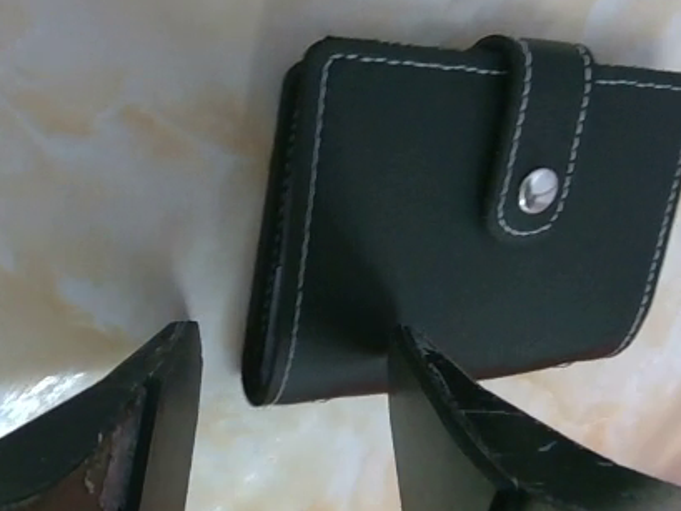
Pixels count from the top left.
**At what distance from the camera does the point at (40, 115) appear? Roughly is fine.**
Approximately 12 cm.

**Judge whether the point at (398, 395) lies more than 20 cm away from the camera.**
No.

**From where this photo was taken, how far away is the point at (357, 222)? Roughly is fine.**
Approximately 14 cm.

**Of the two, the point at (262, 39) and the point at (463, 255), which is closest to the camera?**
The point at (262, 39).

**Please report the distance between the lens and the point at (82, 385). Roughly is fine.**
Approximately 14 cm.

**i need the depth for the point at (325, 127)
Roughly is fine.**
Approximately 13 cm.

